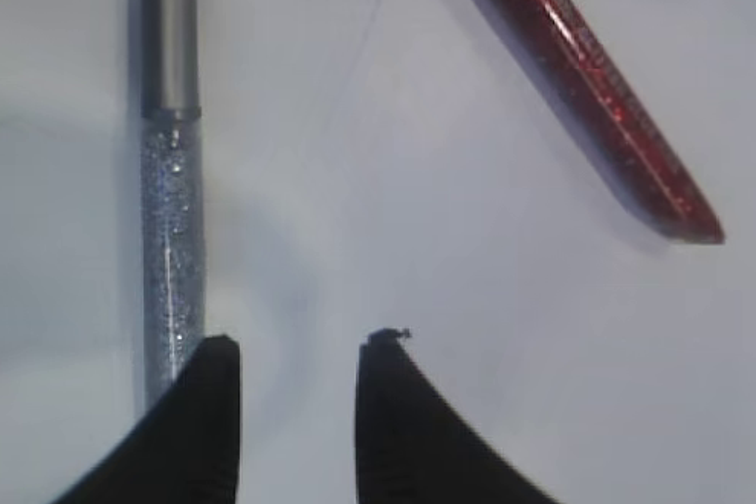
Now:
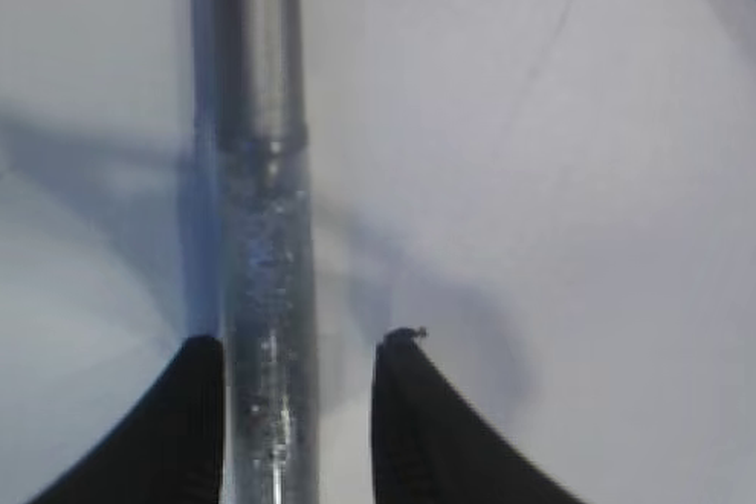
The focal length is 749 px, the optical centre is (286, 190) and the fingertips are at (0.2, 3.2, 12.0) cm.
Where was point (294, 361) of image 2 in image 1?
[189, 264]
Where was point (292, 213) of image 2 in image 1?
[190, 161]
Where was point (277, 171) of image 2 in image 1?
[179, 134]
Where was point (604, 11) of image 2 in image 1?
[392, 32]
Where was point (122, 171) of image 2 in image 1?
[77, 127]
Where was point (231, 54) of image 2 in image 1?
[151, 55]
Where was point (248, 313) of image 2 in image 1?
[156, 229]
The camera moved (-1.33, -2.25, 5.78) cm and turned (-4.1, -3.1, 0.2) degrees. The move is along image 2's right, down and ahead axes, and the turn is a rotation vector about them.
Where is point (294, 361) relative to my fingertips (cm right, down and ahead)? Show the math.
In image 1: (189, 264)
Lens distortion: small
Without the rotation = (189, 264) rotated by (4.1, 3.1, -0.2) degrees = (230, 210)
Parallax in y = 210 - 361 = -151 px
Pixels from centre = 210 - 190 = 20 px
Depth = (focal length * move down - pixels from centre * move ahead) / parallax = (749 * (-2.25) - 20 * 5.78) / (-151) = (-1685.25 - 115.6) / (-151) = -1800.85 / (-151) = 11.9 cm
Right of the camera = (x - centre x) * depth / focal length = (294 - 286) * 11.9 / 749 = 0.1 cm
Down from the camera = (y - centre y) * depth / focal length = (361 - 190) * 11.9 / 749 = 2.7 cm
Offset = (right, down, depth) - fingertips = (0.1, 2.7, 11.9) - (0.2, 3.2, 12.0) = (-0.1, -0.5, -0.1) cm
If I closed now, would that point be between the fingertips? yes
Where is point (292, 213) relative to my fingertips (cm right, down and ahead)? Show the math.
In image 1: (190, 161)
Lens distortion: small
Without the rotation = (190, 161) rotated by (4.1, 3.1, -0.2) degrees = (230, 108)
Parallax in y = 108 - 213 = -105 px
Pixels from centre = 108 - 190 = -82 px
Depth = (focal length * move down - pixels from centre * move ahead) / parallax = (749 * (-2.25) - (-82) * 5.78) / (-105) = (-1685.25 - (-473.96)) / (-105) = -1211.29 / (-105) = 11.5 cm
Right of the camera = (x - centre x) * depth / focal length = (292 - 286) * 11.5 / 749 = 0.1 cm
Down from the camera = (y - centre y) * depth / focal length = (213 - 190) * 11.5 / 749 = 0.4 cm
Offset = (right, down, depth) - fingertips = (0.1, 0.4, 11.5) - (0.2, 3.2, 12.0) = (-0.1, -2.8, -0.5) cm
If I closed now, would that point be between the fingertips? no
